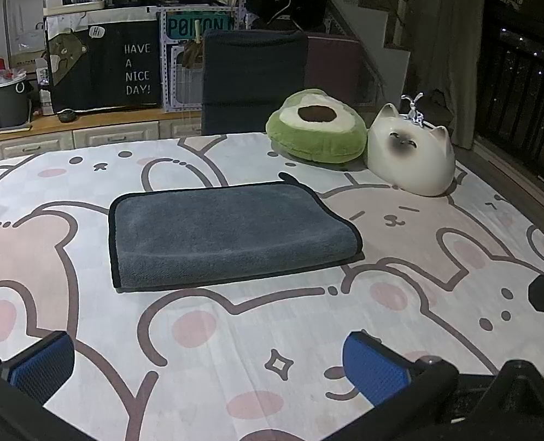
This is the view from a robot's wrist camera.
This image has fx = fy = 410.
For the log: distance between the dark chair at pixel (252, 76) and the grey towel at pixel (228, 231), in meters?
0.983 metres
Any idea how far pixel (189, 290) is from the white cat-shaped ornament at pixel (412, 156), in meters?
0.430 metres
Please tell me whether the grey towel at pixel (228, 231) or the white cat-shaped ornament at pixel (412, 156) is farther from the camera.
The white cat-shaped ornament
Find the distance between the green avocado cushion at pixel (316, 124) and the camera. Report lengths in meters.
0.671 metres
